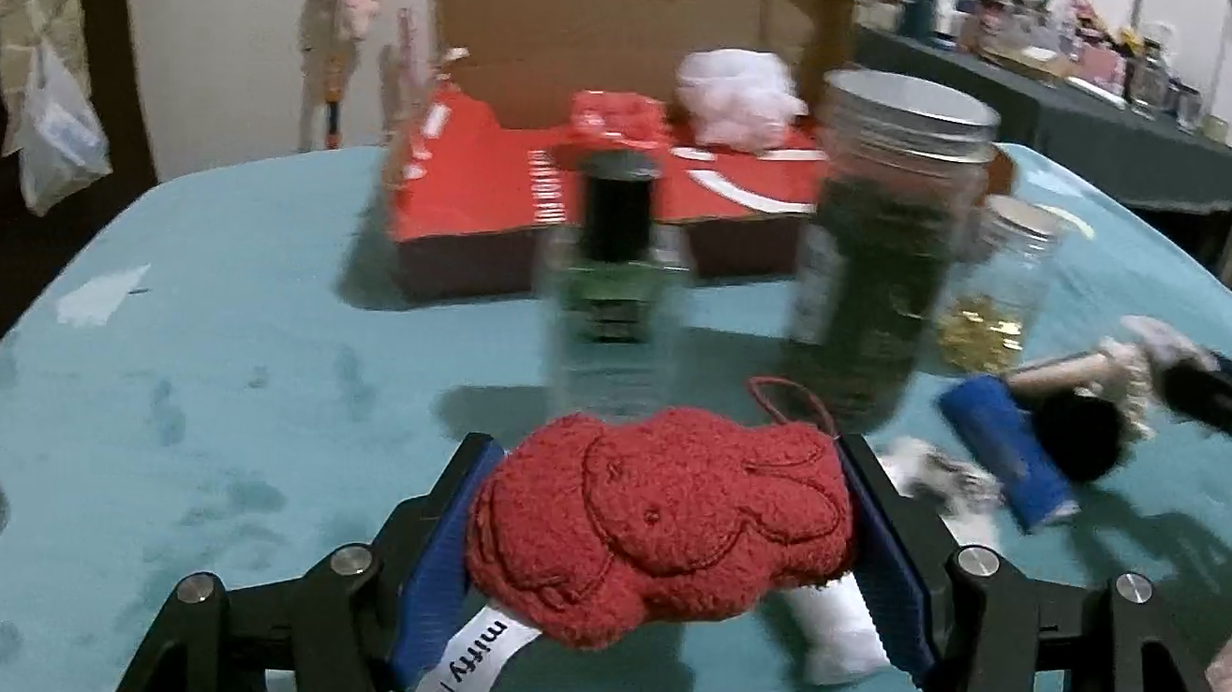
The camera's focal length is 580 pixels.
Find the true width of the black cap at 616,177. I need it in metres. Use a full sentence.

For the black cap at 616,177, the width is 0.018 metres.

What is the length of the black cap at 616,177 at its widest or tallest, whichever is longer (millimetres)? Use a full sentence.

The true length of the black cap at 616,177, not its pixel size, is 31 millimetres.

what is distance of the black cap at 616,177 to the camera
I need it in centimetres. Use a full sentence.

The black cap at 616,177 sits 14.7 centimetres from the camera.

